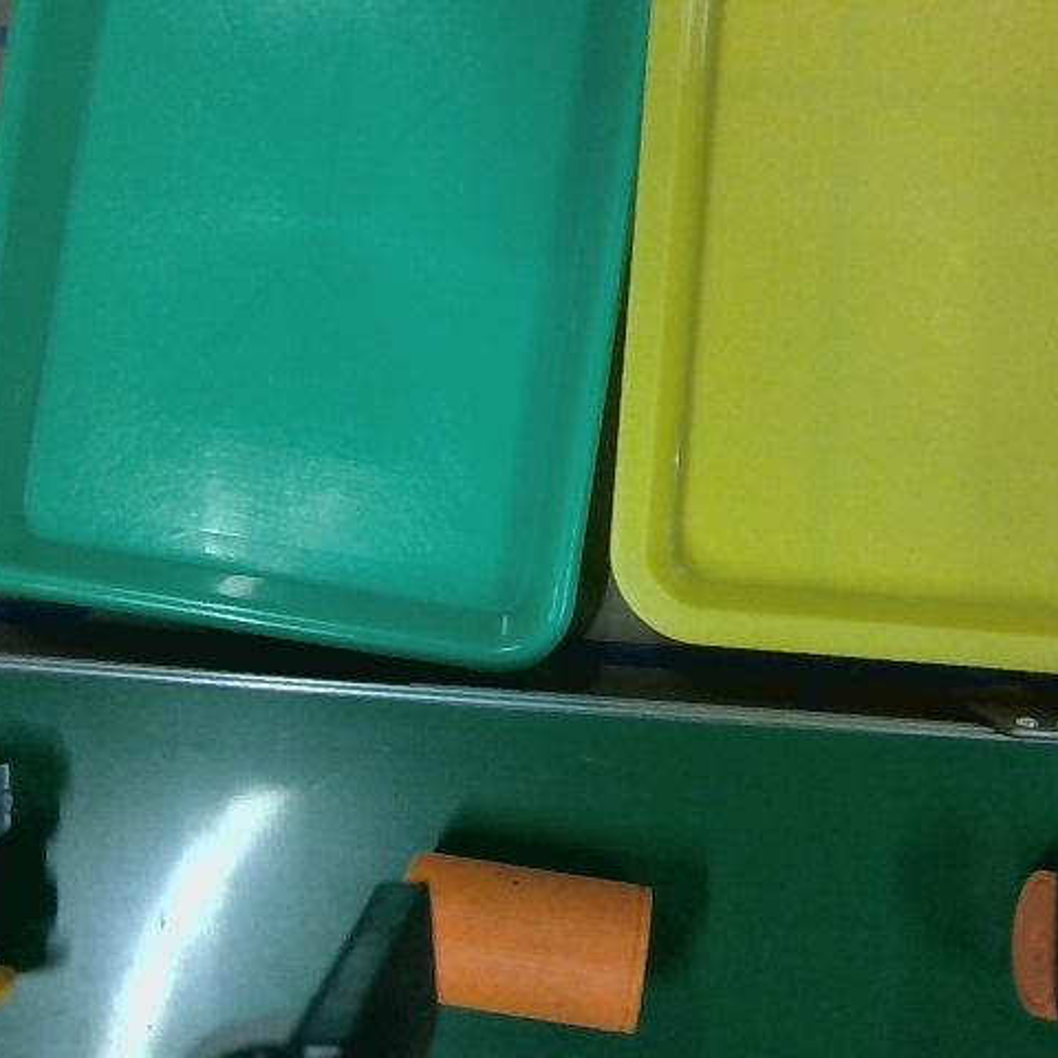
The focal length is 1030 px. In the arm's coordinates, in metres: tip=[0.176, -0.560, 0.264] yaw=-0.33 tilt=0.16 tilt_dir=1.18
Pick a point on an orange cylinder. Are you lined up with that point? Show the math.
Orange cylinder: at (547, 946)
Spot straight below the gripper: (694, 722)
Gap right in the picture ≈ -0.049 m
Gap up in the picture ≈ -0.064 m
Picture right, in the arm's axes = (cos(yaw), sin(yaw)) = (cos(-0.33), sin(-0.33)) = (0.946, -0.324)
Picture up, in the arm's axes = (-sin(yaw), cos(yaw)) = (0.324, 0.946)
Move = gap right × picture right + gap up × picture up = -0.049 × (0.946, -0.324) + (-0.064) × (0.324, 0.946) = (-0.067, -0.045) m
Target = tip + move = (0.176, -0.560) + (-0.067, -0.045) = (0.109, -0.605) m
Distance to move = √((-0.067)² + (-0.045)²) = 0.081 m
Lined up (within 0.02 m)? 0.081 ≥ 0.02, so no
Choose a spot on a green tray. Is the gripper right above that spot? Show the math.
Green tray: at (292, 314)
Spot straight below the gripper: (694, 722)
Gap right in the picture ≈ -0.159 m
Gap up in the picture ≈ 0.163 m
Picture right, in the arm's axes = (cos(yaw), sin(yaw)) = (cos(-0.33), sin(-0.33)) = (0.946, -0.324)
Picture up, in the arm's axes = (-sin(yaw), cos(yaw)) = (0.324, 0.946)
Move = gap right × picture right + gap up × picture up = -0.159 × (0.946, -0.324) + 0.163 × (0.324, 0.946) = (-0.098, 0.206) m
Target = tip + move = (0.176, -0.560) + (-0.098, 0.206) = (0.078, -0.354) m
Distance to move = √((-0.098)² + 0.206²) = 0.228 m
Lined up (within 0.02 m)? 0.228 ≥ 0.02, so no
